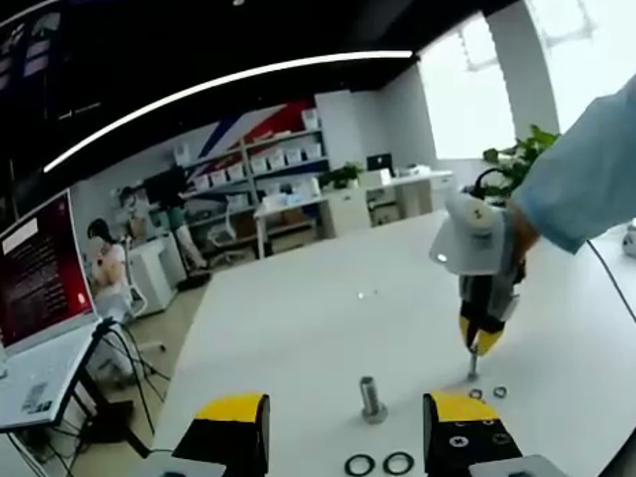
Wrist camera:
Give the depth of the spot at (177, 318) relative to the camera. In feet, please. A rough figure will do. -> around 9ft
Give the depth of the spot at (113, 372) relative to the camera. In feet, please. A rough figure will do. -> around 6ft
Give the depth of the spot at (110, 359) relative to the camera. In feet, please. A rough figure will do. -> around 5ft
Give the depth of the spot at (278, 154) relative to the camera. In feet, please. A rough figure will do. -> around 17ft
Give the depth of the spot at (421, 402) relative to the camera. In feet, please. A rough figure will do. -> around 1ft
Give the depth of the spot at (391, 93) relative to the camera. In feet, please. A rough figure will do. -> around 16ft
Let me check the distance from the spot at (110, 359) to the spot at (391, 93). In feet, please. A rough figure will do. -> around 19ft
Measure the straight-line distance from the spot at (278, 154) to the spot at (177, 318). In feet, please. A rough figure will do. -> around 11ft
